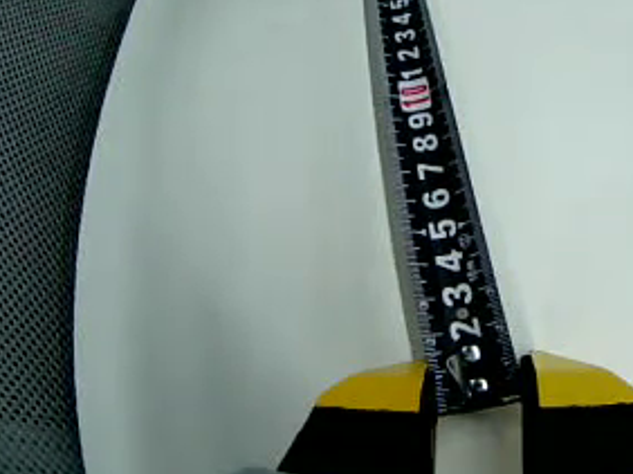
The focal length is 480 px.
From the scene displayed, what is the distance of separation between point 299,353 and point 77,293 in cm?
10.5

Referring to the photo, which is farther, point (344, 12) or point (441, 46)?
point (344, 12)

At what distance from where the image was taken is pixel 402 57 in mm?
163

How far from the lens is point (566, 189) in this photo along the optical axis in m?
0.138

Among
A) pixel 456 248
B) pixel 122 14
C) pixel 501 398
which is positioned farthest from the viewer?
pixel 122 14

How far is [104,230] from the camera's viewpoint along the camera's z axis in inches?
7.60

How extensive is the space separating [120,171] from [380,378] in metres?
0.155

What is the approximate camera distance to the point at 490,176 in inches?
5.83

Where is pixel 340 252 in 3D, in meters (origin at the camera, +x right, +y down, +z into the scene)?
(0.008, 0.005, 0.156)

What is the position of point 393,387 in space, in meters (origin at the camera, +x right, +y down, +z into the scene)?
(0.014, 0.031, 0.095)

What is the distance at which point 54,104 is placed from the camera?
22.8 cm

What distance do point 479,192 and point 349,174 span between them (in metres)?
0.046

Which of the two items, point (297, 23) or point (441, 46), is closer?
point (441, 46)

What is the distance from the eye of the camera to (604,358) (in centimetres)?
11.8

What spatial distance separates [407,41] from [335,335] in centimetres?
10.8

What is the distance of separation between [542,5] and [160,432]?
0.738ft

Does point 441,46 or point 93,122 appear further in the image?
point 93,122

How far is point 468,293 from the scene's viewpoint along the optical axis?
13.0cm

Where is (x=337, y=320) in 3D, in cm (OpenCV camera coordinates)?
(0.6, 2.6, 14.9)

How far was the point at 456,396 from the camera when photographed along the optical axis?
118 millimetres

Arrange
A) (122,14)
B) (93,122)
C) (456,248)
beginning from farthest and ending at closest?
(122,14)
(93,122)
(456,248)

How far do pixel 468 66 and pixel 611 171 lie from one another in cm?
6.8

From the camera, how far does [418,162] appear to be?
14.7cm
